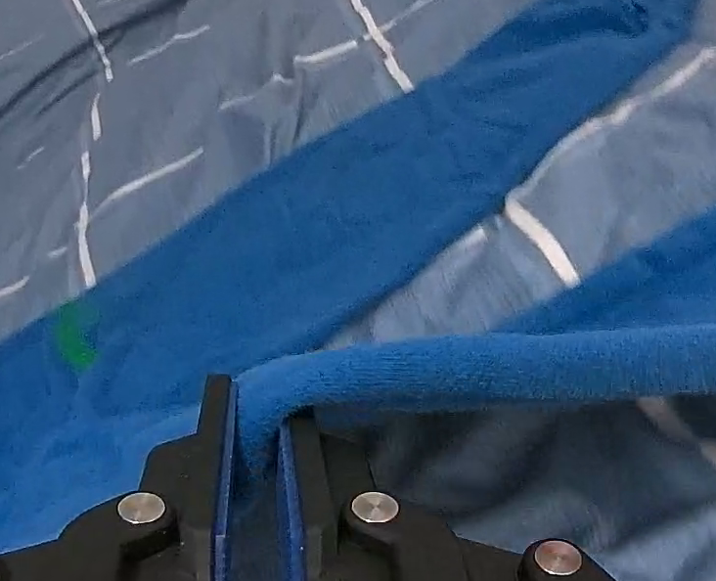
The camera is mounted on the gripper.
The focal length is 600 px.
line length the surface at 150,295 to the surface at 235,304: 7.7 centimeters
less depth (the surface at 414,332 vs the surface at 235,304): the surface at 414,332
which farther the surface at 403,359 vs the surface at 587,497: the surface at 587,497
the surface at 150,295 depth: 37.6 centimeters
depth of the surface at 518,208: 28.1 centimeters
